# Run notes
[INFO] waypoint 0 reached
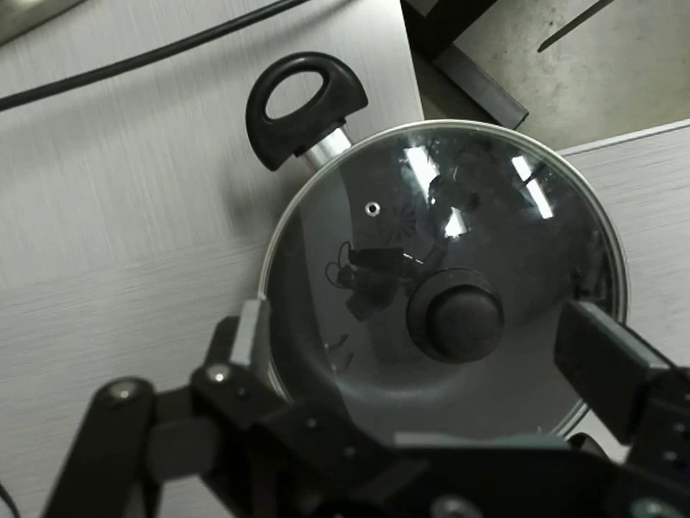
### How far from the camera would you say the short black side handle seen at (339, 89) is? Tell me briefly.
35.0cm.

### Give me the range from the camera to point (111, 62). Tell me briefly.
About 43.9cm from the camera.

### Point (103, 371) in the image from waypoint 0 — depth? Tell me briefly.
Estimated at 46.6cm.

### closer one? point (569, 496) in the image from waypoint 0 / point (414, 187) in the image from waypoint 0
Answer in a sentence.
The nearer one is point (569, 496) in the image from waypoint 0.

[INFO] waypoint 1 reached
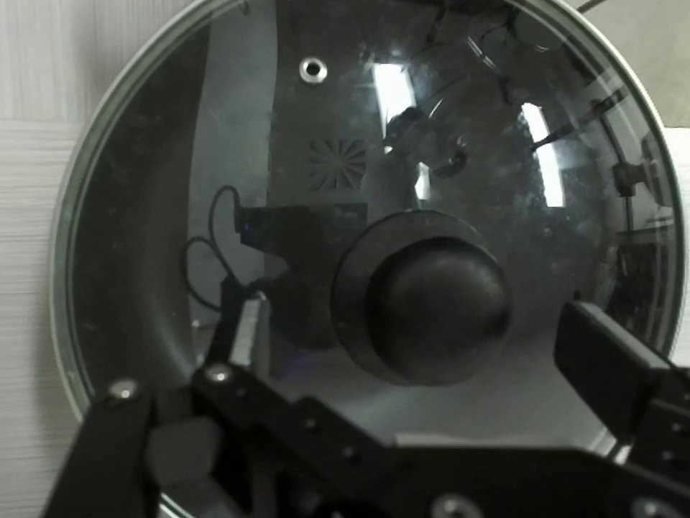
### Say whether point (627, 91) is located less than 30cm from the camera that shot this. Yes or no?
yes

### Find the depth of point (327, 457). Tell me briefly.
Looks like 8.5cm.

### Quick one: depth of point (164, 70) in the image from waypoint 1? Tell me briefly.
19.2cm, roughly.

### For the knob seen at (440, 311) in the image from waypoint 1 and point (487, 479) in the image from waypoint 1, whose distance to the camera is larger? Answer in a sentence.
It would be the knob seen at (440, 311) in the image from waypoint 1.

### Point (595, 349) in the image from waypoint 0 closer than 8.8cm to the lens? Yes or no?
no

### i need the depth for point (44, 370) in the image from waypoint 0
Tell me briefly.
Roughly 46.2cm.

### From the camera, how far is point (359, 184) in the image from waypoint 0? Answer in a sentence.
Its depth is about 35.3cm.

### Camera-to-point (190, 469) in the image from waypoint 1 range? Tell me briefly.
Estimated at 11.0cm.

